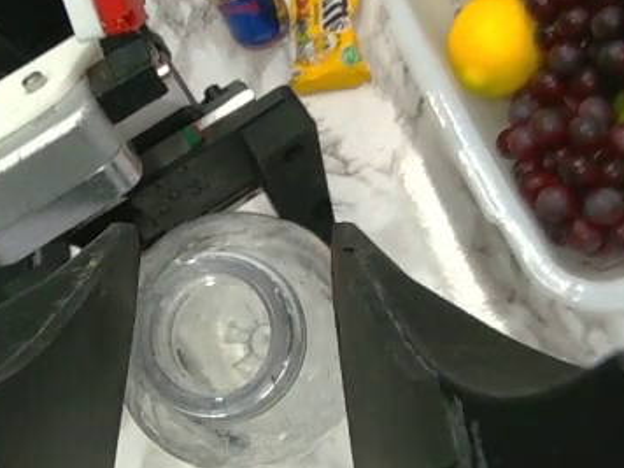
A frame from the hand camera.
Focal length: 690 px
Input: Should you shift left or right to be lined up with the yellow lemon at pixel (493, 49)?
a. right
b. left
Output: a
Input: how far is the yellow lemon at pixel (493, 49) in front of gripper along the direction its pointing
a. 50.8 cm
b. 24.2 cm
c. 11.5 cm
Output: b
